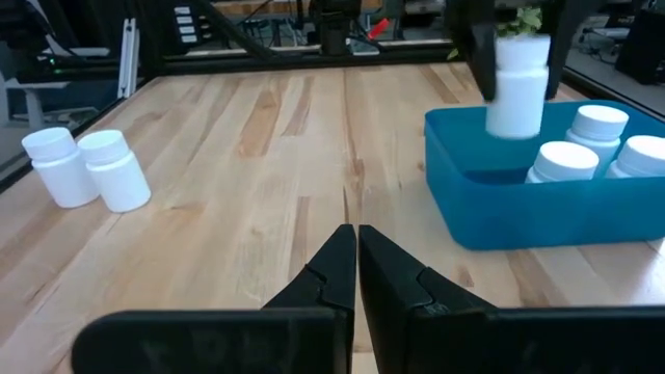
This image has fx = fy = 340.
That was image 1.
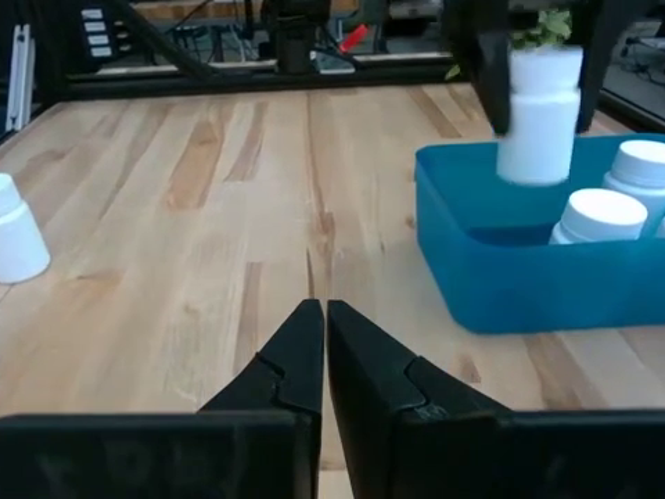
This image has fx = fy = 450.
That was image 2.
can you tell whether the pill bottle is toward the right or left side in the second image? Right.
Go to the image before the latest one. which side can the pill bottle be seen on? Right.
